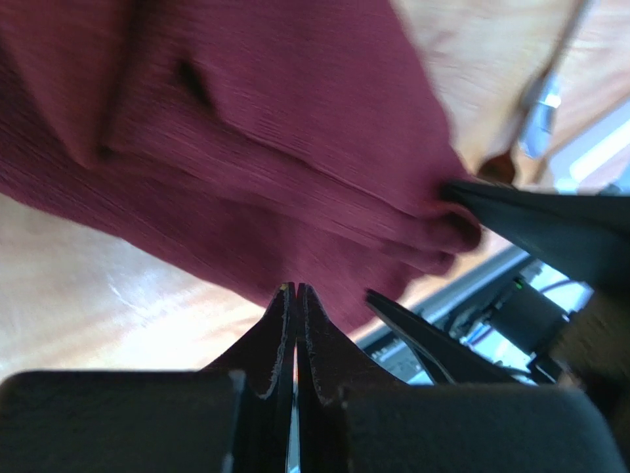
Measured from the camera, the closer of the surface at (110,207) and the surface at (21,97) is the surface at (21,97).
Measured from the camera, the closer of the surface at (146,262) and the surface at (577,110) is the surface at (146,262).
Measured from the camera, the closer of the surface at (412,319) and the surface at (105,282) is the surface at (105,282).
